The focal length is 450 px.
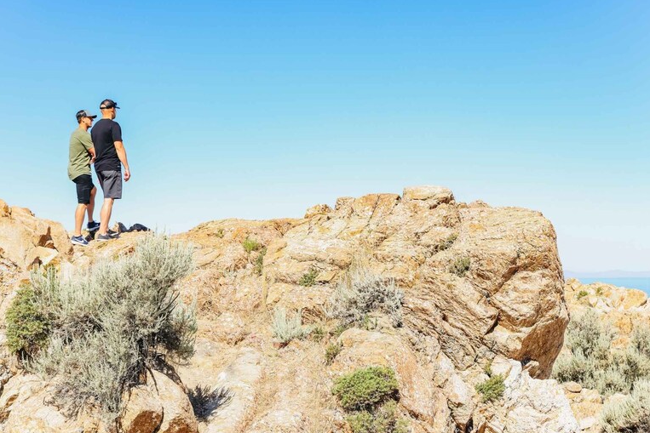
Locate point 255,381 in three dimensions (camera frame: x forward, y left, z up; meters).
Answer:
(8.55, 1.33, -3.19)

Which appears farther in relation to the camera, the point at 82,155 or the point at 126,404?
the point at 82,155

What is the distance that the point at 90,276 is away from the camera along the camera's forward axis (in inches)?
276

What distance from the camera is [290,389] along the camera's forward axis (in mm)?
8297

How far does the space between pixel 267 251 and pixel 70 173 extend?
5774 mm

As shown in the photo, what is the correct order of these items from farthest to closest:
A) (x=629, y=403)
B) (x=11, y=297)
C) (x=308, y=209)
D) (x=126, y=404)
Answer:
1. (x=308, y=209)
2. (x=629, y=403)
3. (x=11, y=297)
4. (x=126, y=404)

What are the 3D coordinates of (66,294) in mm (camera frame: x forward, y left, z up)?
(6533, 3809, -1160)

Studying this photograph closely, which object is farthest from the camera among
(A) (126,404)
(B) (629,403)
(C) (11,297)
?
(B) (629,403)

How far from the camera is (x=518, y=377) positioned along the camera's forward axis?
9209mm

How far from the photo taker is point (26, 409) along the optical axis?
5.58 metres

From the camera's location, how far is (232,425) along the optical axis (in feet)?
23.8

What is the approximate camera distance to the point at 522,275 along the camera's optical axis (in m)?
9.63

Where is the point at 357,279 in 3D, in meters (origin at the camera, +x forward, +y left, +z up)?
(10.64, -0.77, -1.51)

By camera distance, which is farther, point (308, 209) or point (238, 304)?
point (308, 209)

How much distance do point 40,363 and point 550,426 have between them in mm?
8980

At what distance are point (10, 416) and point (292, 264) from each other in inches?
288

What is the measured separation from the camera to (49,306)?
6.50 metres

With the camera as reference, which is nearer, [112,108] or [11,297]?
[11,297]

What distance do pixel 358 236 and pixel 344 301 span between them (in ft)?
8.85

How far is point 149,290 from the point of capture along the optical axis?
6849mm

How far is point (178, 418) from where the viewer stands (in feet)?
20.2

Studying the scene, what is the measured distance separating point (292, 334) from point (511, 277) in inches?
194

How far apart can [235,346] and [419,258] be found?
4.86m
